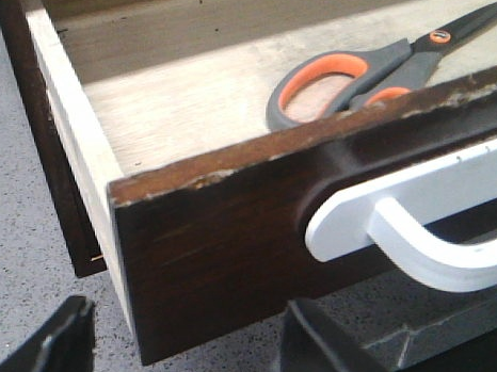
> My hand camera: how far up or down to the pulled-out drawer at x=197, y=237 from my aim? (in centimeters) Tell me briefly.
It's 1.0cm up.
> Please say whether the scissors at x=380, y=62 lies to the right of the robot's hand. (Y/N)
Y
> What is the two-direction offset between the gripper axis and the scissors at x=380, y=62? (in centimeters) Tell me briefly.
It's 10.6cm right and 3.4cm up in the gripper's frame.
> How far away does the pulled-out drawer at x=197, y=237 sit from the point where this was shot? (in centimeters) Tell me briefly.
I'd say 14.0cm.
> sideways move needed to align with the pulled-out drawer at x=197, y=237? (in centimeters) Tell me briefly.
That's 0.3cm right.
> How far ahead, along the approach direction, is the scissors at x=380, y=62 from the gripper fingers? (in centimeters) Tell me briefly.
I'd say 19.0cm.
